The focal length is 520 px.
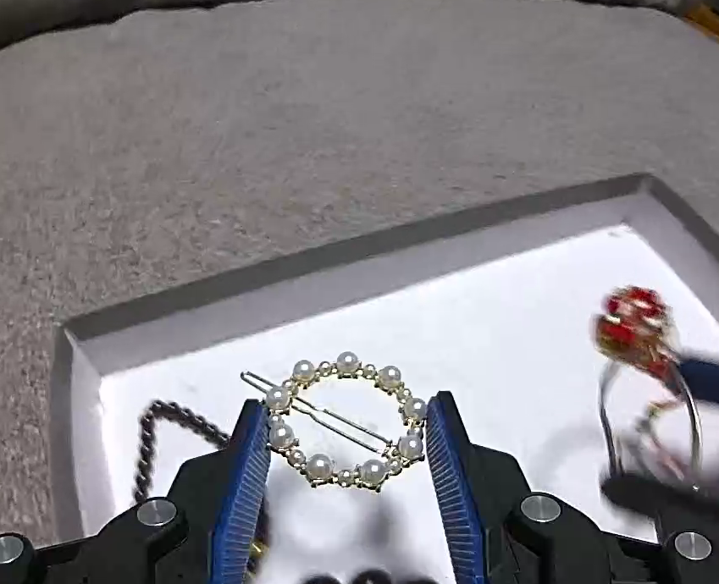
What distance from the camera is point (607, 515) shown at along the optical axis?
0.162 metres

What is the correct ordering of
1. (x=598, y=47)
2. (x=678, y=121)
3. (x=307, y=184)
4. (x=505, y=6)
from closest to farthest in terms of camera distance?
(x=307, y=184) → (x=678, y=121) → (x=598, y=47) → (x=505, y=6)

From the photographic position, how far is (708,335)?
221 mm

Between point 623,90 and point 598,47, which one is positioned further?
point 598,47

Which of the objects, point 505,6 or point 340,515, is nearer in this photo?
point 340,515

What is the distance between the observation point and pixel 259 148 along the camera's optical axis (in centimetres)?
30.2

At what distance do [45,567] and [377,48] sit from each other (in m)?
0.440

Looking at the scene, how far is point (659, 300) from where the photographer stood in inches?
8.25

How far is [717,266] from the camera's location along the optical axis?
223 millimetres

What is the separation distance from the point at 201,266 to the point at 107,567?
0.182 m

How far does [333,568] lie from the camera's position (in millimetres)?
148

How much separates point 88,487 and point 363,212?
18.5cm

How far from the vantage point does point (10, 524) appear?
0.140 meters

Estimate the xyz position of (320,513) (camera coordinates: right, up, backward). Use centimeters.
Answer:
(-1.3, -7.3, -16.1)

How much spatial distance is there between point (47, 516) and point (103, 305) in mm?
79

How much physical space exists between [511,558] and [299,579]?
9.8 cm

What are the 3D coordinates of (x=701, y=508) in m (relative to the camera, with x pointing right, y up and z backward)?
(0.087, -0.055, -0.104)

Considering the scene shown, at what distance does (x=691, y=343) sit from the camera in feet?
0.716

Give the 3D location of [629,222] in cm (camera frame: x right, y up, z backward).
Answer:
(15.4, 3.9, -26.8)

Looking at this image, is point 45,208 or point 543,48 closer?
point 45,208

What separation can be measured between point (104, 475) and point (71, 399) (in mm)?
29

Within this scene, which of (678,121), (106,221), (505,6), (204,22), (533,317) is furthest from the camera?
(505,6)

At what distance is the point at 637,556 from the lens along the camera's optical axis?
2.77 inches
